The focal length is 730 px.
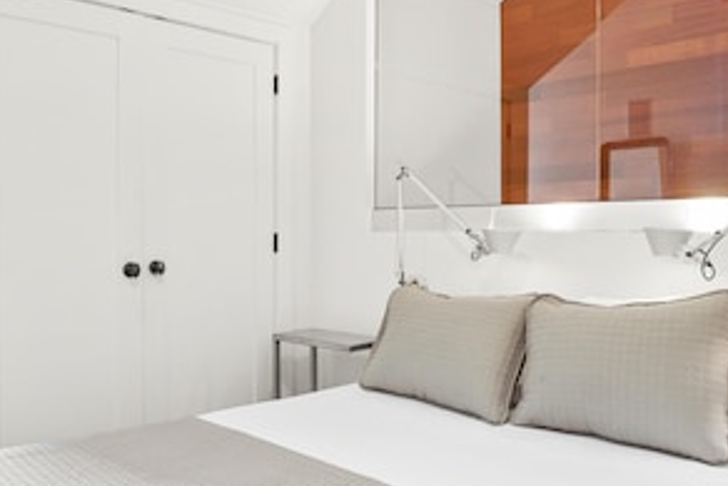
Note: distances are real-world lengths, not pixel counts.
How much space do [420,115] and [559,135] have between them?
2.37 feet

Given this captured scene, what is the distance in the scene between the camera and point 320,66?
3768 millimetres

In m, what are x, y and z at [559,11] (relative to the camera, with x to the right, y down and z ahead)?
(0.76, -0.91, 2.85)

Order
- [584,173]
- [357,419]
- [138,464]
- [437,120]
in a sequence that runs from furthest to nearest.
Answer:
[437,120] > [584,173] > [357,419] > [138,464]

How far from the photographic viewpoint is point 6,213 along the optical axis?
2.74m

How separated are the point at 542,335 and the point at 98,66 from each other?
6.84 feet

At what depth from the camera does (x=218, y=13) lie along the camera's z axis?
3.42 metres

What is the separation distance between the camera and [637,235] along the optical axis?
2574mm

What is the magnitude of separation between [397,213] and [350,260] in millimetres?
401

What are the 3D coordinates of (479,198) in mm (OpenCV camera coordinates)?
(487, -192, 3092)

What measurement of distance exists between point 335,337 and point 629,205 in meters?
1.45

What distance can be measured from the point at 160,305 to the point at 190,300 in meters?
0.15

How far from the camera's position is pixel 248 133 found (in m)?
3.54

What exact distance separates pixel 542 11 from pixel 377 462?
1.93m

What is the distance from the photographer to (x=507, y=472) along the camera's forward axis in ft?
5.94

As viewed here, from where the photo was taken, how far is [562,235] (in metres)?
2.78

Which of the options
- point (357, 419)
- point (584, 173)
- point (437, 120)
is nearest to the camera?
point (357, 419)

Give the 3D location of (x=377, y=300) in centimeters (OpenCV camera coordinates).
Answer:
(6, 27, 345)

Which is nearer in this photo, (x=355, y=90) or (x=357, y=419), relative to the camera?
(x=357, y=419)

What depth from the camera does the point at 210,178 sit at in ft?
11.2

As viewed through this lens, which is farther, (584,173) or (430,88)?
(430,88)

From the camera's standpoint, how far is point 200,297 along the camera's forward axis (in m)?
3.38
